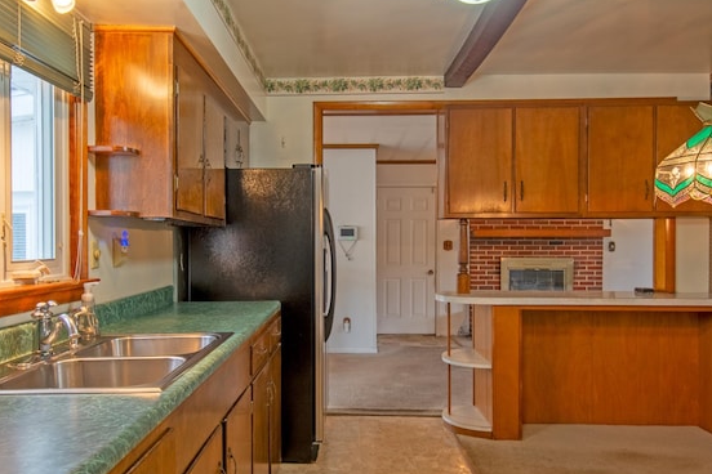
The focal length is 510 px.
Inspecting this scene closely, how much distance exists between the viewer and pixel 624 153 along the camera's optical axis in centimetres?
361

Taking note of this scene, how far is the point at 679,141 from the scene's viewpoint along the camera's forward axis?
3626 mm

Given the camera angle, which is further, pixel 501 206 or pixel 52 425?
pixel 501 206

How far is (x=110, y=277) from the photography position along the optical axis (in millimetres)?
2092

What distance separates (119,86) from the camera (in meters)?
2.01

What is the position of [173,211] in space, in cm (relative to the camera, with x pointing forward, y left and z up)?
(204, 74, 10)

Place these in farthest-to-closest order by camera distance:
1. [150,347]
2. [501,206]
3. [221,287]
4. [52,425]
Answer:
1. [501,206]
2. [221,287]
3. [150,347]
4. [52,425]

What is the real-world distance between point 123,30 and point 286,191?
1.16 metres

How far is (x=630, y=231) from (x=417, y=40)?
4.15m

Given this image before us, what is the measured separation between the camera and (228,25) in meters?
2.57

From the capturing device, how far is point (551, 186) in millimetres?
3611

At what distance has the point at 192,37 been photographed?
219 centimetres

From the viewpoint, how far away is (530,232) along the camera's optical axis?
5.77 m

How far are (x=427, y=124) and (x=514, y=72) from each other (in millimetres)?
1509

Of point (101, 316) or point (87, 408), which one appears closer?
point (87, 408)

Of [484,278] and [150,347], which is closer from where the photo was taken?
[150,347]

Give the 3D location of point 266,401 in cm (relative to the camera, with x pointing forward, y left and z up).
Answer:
(231, 41, -76)

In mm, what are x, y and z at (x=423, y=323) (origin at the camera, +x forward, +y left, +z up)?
(6904, -915, -1184)

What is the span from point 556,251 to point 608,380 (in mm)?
2597

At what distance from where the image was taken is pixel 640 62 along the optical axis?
11.4 ft

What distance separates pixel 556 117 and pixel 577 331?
149cm

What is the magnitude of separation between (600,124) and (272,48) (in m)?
2.30

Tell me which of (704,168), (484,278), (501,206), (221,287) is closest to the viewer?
(704,168)
